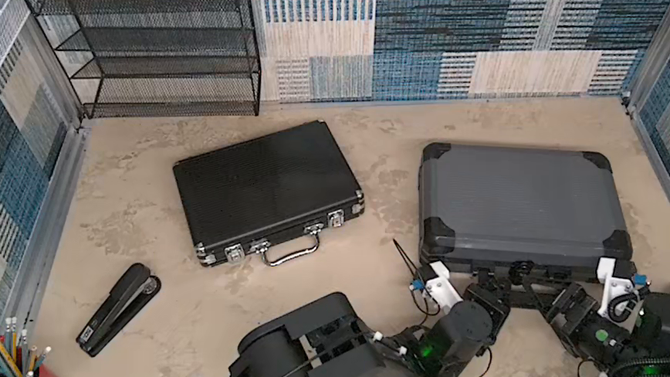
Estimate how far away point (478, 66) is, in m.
1.22
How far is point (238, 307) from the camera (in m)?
0.95
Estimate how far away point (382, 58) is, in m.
1.19
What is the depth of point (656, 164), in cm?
118.5
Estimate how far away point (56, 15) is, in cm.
108.4
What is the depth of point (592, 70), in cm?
122.0
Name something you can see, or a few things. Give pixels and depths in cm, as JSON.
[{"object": "grey poker case", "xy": [551, 212], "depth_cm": 93.8}, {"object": "black stapler", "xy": [130, 296], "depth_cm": 92.3}, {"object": "black wire mesh shelf", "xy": [136, 29], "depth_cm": 111.3}]
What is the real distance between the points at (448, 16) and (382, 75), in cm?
18.5
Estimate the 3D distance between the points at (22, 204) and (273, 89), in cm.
52.4
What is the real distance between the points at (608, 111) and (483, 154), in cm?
39.9
